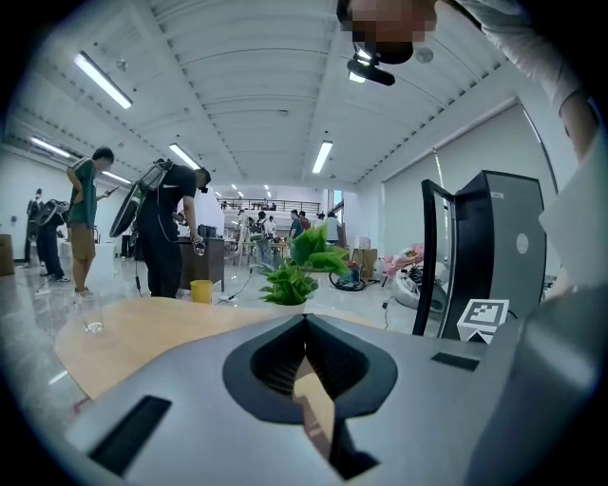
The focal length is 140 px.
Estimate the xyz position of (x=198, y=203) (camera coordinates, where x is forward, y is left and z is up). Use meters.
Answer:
(3.903, 3.344, 1.272)

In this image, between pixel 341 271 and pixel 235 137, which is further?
pixel 235 137

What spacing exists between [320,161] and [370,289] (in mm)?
2724

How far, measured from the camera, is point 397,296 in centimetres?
166.8

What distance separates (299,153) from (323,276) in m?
2.91

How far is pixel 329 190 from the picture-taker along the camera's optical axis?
4.49 m

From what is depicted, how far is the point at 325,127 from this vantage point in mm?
2136

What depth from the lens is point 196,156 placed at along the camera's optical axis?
272.8 cm

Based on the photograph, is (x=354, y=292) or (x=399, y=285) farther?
(x=354, y=292)

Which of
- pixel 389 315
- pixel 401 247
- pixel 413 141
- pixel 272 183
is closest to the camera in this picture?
pixel 389 315

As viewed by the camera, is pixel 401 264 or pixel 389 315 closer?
pixel 389 315

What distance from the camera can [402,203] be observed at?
9.099ft

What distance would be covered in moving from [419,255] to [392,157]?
227.3 cm

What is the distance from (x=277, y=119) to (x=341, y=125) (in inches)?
43.63

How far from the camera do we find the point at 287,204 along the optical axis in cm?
467.5

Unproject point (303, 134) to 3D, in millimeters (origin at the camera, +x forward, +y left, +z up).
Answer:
(2355, -16, 2093)

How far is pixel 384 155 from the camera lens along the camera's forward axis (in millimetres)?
2735

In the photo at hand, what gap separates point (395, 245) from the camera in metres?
3.06

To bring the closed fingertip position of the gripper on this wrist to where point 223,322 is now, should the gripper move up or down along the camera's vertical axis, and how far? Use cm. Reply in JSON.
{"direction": "down", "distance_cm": 19.5}

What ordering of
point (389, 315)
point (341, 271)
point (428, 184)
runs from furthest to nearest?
1. point (389, 315)
2. point (428, 184)
3. point (341, 271)

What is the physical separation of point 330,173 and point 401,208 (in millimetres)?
2165

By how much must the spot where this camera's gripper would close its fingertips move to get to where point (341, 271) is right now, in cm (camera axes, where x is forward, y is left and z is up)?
(25.8, -9.5, -2.1)

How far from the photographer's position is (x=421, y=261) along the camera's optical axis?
180.7 centimetres

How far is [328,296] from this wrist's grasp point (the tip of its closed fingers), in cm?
207.9

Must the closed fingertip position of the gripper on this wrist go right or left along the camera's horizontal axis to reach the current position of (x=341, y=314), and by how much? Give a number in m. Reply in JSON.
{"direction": "right", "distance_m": 0.136}

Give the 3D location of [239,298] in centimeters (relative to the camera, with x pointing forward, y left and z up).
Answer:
(172.6, 82.5, -73.0)

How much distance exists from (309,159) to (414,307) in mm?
3457
